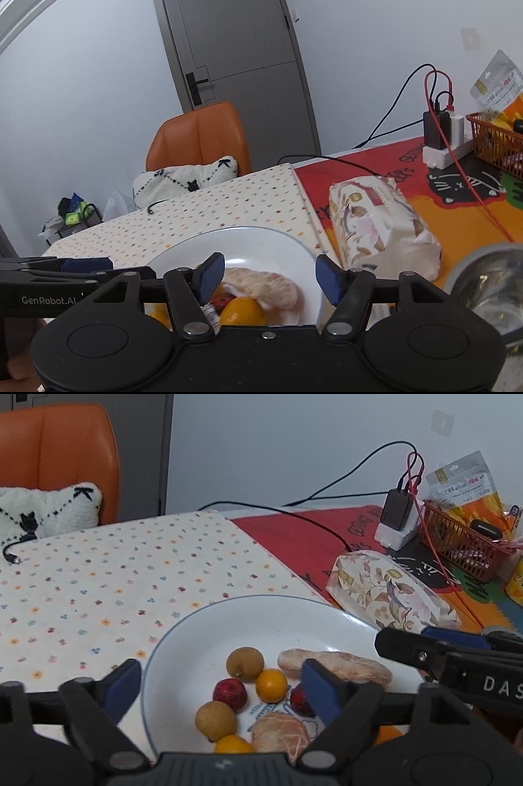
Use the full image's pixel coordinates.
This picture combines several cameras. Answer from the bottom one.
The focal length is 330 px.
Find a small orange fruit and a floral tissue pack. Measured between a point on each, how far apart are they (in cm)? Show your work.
Small orange fruit: at (271, 685), depth ≈ 21.7 cm
Floral tissue pack: at (389, 588), depth ≈ 28.5 cm
Gap across the image ≈ 14.2 cm
Depth gap = 28.5 − 21.7 = 6.8 cm
Straight-line distance = √(gap across the image² + depth gap²) = √(14.2² + 6.8²) = 15.7 cm
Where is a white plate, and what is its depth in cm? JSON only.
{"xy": [182, 645], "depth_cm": 23.3}
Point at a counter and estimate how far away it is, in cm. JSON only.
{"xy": [28, 610], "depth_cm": 28.3}
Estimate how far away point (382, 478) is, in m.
0.735
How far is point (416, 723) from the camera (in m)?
0.068
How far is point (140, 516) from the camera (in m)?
1.781
